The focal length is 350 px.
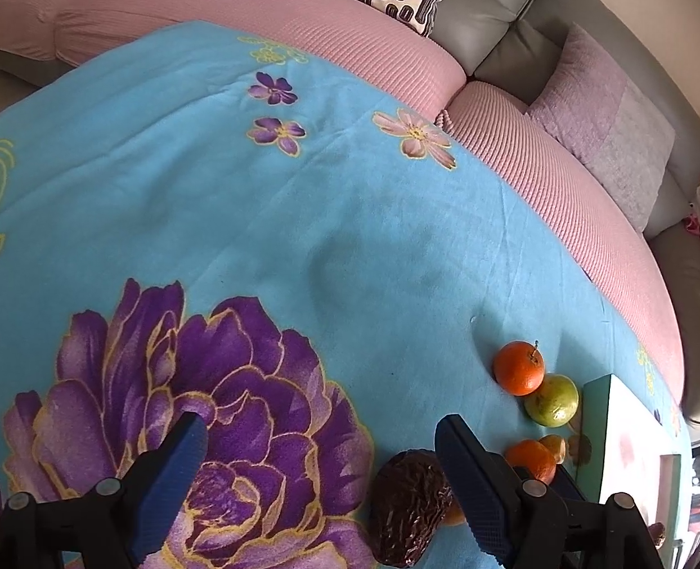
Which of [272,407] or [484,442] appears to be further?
[484,442]

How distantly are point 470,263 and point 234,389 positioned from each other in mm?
184

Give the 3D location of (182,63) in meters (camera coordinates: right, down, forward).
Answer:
(-0.132, -0.189, 0.220)

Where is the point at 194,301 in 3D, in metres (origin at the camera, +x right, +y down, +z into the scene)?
(-0.068, 0.007, 0.141)

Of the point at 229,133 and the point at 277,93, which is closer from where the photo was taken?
the point at 229,133

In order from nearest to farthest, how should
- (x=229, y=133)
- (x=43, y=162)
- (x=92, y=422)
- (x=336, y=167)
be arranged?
(x=92, y=422), (x=43, y=162), (x=229, y=133), (x=336, y=167)

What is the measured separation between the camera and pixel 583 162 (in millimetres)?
581

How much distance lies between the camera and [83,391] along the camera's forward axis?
102mm

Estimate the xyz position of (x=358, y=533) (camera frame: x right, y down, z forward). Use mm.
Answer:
(6, 109, 124)

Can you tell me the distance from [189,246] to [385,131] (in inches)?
7.91

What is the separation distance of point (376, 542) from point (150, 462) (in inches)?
4.12

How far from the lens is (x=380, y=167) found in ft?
0.813

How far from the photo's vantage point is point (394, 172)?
0.253 m

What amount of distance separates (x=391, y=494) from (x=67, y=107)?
0.980 feet

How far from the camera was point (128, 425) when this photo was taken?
10.5cm

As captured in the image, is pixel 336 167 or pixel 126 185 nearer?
pixel 126 185

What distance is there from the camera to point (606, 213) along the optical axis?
0.500 meters

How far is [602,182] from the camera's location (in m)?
0.582

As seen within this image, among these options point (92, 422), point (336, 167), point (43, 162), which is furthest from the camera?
point (336, 167)

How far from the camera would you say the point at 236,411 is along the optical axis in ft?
0.416

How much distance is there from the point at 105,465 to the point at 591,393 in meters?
0.332

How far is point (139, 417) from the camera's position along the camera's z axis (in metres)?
0.109

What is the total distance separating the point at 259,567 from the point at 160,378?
0.088 meters
